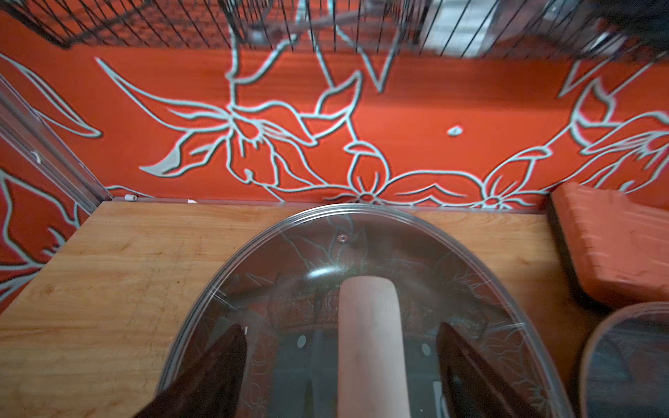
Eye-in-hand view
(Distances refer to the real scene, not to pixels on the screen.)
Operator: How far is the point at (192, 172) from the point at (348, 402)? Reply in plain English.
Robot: 40.9 centimetres or so.
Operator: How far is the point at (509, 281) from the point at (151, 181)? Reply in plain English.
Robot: 60.4 centimetres or so.
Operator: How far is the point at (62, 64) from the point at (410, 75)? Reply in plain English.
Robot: 43.7 centimetres or so.
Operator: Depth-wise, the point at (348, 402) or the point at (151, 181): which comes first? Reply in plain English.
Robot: The point at (348, 402) is closer to the camera.
